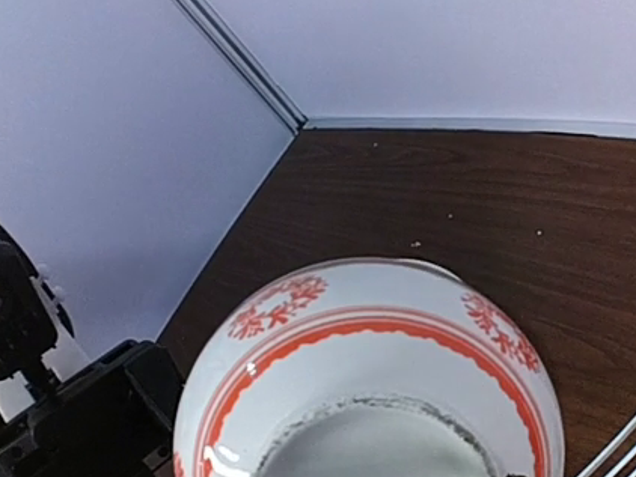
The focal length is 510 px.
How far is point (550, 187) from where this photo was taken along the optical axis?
1.589ft

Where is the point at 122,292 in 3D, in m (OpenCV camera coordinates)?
(-0.309, 0.085, 0.769)

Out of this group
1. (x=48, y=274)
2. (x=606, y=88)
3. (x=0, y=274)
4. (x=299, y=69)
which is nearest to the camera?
(x=0, y=274)

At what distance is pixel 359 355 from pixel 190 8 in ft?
2.61

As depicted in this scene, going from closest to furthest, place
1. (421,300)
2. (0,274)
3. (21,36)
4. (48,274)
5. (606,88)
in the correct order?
(421,300) → (0,274) → (606,88) → (21,36) → (48,274)

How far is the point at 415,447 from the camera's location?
8.7 cm

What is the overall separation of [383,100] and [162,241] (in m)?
0.41

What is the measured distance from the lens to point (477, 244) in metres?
0.50

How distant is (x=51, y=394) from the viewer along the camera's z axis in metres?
0.20

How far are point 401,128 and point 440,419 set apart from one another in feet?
2.13

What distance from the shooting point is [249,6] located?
71.3cm

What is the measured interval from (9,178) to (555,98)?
71.4 cm

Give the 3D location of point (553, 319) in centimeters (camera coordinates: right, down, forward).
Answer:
(20.1, 7.1, 40.3)

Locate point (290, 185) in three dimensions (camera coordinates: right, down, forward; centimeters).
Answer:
(-4.3, -8.0, 78.0)

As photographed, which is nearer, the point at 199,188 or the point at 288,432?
the point at 288,432

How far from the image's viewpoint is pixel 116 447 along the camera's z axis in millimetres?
200

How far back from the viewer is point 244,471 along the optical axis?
0.322 ft

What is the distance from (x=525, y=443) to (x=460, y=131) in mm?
567

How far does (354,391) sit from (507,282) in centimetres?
39.5

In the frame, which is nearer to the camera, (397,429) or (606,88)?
(397,429)

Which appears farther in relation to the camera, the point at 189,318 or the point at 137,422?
the point at 189,318

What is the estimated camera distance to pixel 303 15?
0.66 meters

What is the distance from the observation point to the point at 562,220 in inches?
17.84
